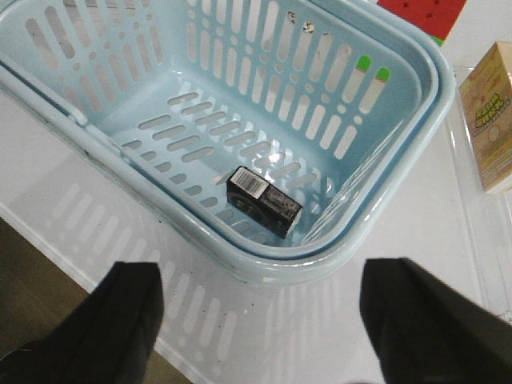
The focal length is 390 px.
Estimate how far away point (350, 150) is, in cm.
40.5
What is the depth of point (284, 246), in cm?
39.9
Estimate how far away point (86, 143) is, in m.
0.23
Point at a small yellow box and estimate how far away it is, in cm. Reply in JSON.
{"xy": [486, 91], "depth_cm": 46.3}
